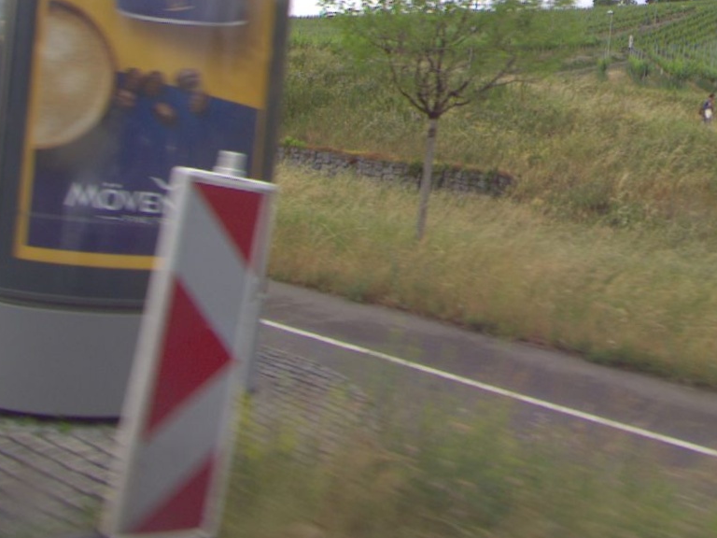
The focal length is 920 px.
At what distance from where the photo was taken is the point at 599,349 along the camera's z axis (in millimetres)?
9059

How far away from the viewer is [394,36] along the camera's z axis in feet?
39.8

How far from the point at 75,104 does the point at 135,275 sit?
77 cm

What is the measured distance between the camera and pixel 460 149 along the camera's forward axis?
2650cm

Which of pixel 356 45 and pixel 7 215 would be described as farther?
pixel 356 45

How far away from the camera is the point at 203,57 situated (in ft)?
14.6

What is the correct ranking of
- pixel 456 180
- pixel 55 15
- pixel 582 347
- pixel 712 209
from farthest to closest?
1. pixel 456 180
2. pixel 712 209
3. pixel 582 347
4. pixel 55 15

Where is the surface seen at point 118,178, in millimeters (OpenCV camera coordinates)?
(-1044, -401, 4444)

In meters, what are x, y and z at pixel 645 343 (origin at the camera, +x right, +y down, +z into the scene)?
(2.91, 0.75, 9.12)

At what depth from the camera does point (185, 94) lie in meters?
4.47

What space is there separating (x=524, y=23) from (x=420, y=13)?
7.58 ft

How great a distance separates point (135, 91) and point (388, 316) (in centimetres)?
640

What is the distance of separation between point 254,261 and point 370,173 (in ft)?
77.9

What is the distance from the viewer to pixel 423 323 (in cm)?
1032

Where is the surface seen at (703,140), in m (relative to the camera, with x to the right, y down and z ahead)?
(9.57, -3.39, 24.35)

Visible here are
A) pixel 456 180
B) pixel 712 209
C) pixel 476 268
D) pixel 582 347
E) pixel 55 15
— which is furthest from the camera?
pixel 456 180

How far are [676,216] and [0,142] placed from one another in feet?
60.8

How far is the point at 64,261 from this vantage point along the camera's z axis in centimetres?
448

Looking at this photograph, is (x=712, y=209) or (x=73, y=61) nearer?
(x=73, y=61)

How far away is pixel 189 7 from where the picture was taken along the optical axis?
441 centimetres

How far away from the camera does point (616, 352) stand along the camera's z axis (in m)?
8.98

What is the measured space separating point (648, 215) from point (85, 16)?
1820 centimetres
